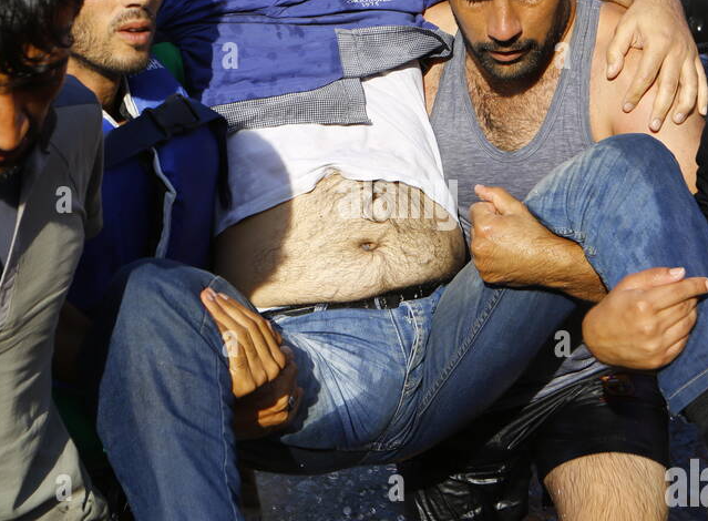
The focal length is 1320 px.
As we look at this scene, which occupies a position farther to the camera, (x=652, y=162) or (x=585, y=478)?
(x=585, y=478)

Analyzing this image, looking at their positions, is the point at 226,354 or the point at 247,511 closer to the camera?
the point at 226,354

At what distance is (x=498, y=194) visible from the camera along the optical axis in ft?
10.8

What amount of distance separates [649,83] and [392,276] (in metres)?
0.94

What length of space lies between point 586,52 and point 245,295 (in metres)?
1.26

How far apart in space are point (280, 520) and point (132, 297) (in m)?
2.48

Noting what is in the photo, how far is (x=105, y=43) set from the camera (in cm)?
372

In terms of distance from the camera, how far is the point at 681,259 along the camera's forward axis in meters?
3.08

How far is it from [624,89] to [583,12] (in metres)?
0.35

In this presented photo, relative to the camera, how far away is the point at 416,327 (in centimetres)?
372

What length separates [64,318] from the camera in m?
3.26

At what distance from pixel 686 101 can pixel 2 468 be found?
219cm

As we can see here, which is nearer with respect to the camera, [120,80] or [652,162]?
[652,162]

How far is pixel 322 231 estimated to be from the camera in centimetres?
389

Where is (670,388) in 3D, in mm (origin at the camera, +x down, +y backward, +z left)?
(302, -3080, -747)

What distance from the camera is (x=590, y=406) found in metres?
4.02

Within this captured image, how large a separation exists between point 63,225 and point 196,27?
5.24 feet

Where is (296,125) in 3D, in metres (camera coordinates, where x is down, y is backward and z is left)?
(-0.41, -4.04, 0.18)

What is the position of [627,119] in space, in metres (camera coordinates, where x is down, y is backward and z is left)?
(-0.42, -3.87, -0.81)

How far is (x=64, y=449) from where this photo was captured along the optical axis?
2.93 m

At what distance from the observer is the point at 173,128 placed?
11.7ft
